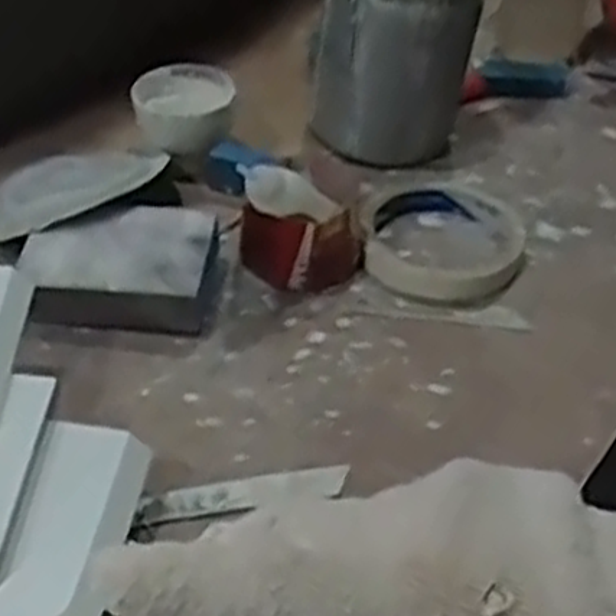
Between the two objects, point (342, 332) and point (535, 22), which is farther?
point (535, 22)

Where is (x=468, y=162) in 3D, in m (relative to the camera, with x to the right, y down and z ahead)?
(0.106, -0.096, 0.731)

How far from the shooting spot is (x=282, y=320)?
22.89 inches

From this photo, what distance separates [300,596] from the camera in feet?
0.842

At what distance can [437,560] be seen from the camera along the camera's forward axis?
0.267 m

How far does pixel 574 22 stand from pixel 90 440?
57.6 cm

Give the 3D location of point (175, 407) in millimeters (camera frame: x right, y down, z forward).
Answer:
(-65, 49, 525)

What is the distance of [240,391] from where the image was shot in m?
0.533

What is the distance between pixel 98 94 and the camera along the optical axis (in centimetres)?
97.8

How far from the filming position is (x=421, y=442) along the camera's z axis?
0.515 metres

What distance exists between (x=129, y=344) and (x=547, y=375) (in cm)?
21.9

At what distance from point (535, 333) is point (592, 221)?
12.1cm

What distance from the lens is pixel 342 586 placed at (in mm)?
259

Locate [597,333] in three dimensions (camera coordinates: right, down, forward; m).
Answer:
(0.159, 0.015, 0.599)

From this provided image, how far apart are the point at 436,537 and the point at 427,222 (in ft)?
1.326

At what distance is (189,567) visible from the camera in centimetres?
25.5

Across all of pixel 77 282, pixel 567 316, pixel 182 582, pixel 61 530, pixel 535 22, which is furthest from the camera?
pixel 535 22

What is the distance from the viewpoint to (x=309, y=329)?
574 millimetres

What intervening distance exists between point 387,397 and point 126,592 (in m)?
0.301

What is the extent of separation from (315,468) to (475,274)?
16.9 cm

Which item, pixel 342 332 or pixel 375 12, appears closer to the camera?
pixel 342 332

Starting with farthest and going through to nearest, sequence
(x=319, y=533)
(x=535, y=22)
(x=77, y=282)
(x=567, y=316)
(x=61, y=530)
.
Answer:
(x=535, y=22)
(x=567, y=316)
(x=77, y=282)
(x=61, y=530)
(x=319, y=533)
